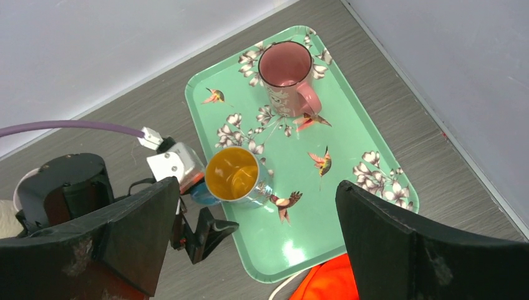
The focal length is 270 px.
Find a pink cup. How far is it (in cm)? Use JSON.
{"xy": [285, 62], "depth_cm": 45.6}
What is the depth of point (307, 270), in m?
0.442
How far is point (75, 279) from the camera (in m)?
0.067
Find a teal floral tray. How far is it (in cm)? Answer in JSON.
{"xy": [287, 240], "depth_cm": 46.4}
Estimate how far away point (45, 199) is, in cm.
22.7
